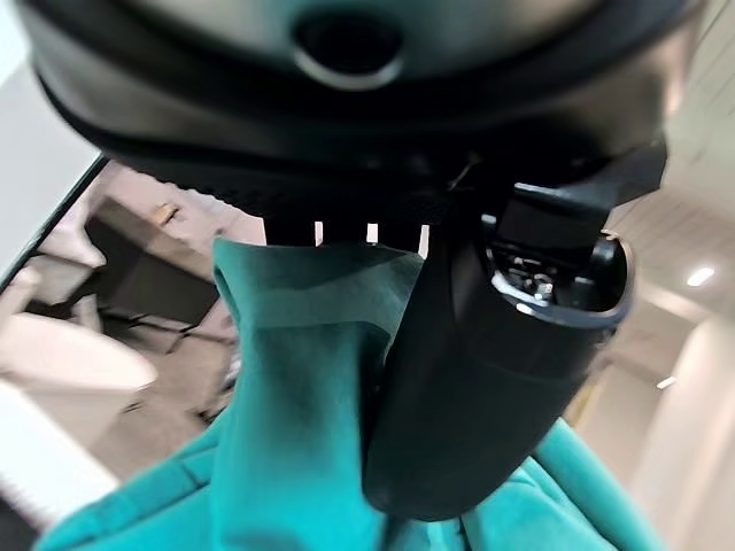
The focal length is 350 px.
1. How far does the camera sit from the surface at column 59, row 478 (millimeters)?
about 332mm
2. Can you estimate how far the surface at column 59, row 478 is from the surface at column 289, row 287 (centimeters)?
about 42.4cm
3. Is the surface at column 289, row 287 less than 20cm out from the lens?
yep
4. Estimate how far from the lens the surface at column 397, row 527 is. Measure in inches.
about 3.0in
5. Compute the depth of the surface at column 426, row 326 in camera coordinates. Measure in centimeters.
about 6.4cm
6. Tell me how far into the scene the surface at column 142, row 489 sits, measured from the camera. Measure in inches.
about 3.1in
